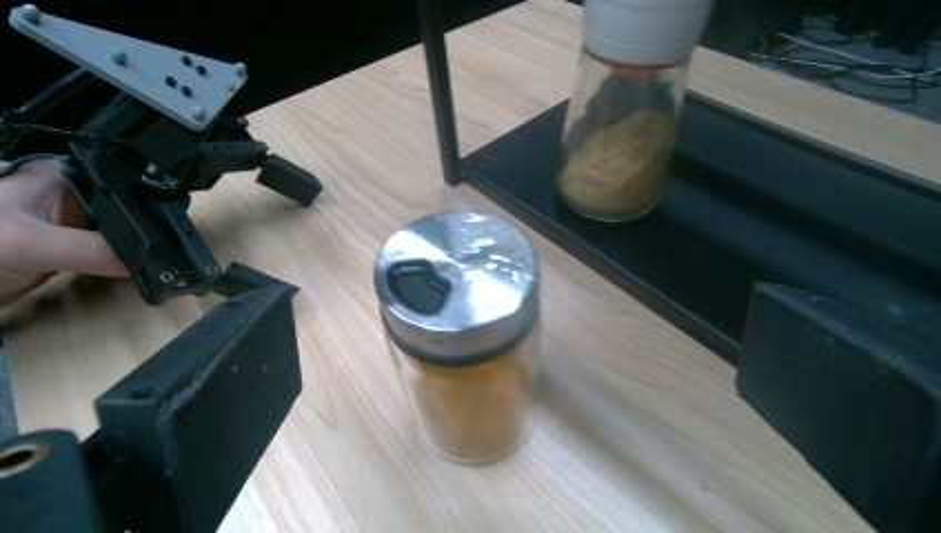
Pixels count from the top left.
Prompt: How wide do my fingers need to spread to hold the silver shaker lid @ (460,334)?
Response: Approx. 4.6 cm.

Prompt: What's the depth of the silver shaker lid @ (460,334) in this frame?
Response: Approx. 13.2 cm.

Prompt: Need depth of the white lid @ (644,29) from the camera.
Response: Approx. 21.0 cm.

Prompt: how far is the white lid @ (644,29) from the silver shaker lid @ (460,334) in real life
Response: Approx. 16.4 cm.

